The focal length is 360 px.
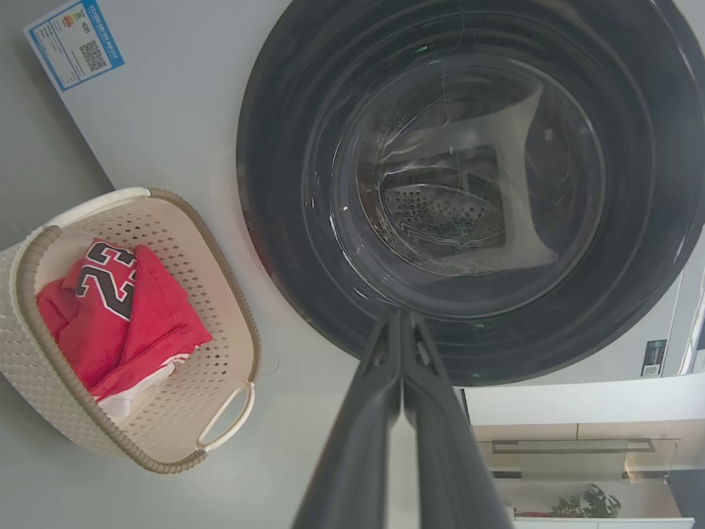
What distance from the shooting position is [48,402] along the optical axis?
0.299m

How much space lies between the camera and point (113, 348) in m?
0.326

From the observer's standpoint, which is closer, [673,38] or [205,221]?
[673,38]

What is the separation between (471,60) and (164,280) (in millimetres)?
362

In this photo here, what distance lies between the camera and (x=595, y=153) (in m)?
0.332

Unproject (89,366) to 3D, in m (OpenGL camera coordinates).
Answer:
(-0.219, -0.086, -0.315)

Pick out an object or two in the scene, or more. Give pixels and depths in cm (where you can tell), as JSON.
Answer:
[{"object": "door", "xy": [653, 292]}, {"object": "clothes", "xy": [123, 324], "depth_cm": 33.3}]

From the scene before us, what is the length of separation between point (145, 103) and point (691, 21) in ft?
1.712

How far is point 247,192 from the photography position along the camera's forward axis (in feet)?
1.246

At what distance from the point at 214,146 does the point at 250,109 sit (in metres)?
0.069

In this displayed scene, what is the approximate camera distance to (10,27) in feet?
1.228

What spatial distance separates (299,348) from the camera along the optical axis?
1.675ft

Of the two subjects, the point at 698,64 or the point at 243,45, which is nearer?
the point at 698,64

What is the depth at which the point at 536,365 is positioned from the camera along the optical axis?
1.281ft

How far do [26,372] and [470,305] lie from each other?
428 millimetres

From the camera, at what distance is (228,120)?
0.385m

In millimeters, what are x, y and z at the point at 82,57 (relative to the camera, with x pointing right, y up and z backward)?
(-275, 212, -393)

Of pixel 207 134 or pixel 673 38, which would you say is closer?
pixel 673 38
